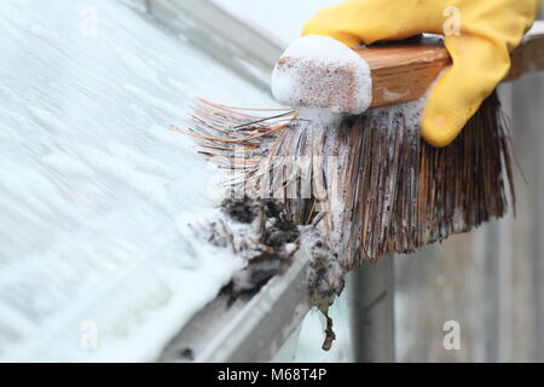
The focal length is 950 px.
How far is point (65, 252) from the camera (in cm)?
45.0
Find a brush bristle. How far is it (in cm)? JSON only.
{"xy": [368, 173], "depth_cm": 59.5}
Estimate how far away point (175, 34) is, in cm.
73.6
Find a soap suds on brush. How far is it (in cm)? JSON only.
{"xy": [323, 76], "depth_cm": 55.0}
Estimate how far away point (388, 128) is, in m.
0.61
